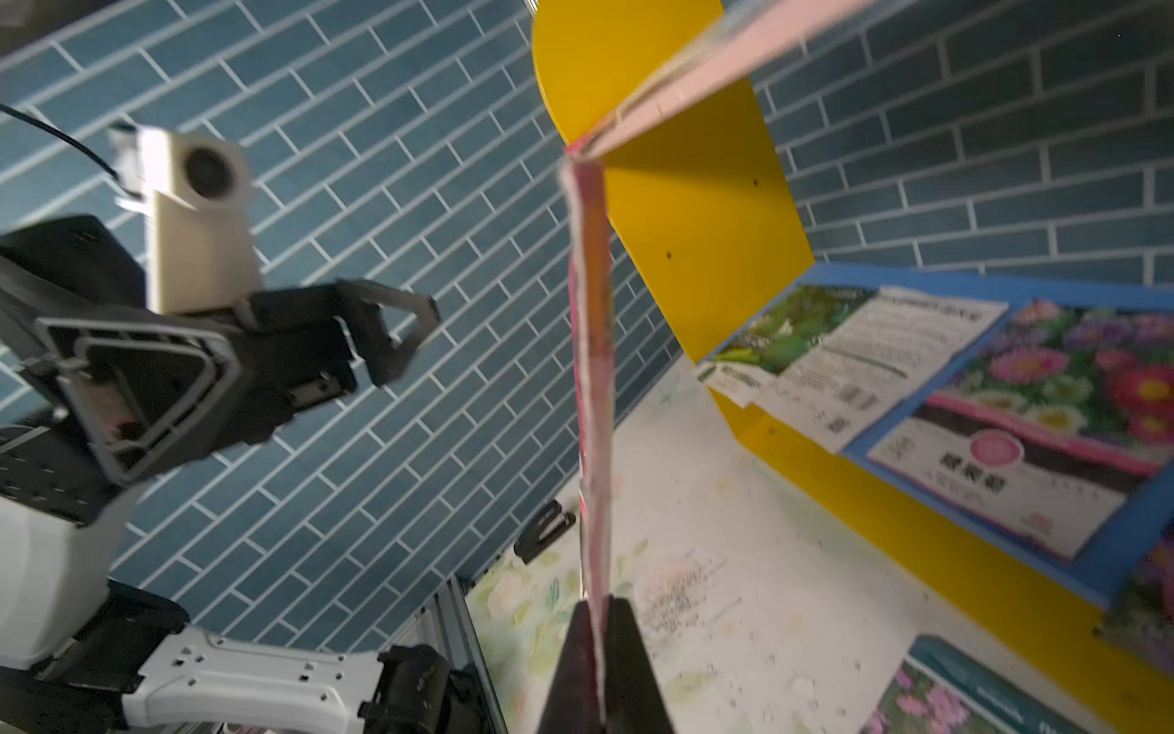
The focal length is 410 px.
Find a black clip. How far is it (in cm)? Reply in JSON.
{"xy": [540, 533], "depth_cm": 66.6}
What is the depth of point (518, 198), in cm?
72.7
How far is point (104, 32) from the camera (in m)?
0.48
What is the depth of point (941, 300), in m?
0.37
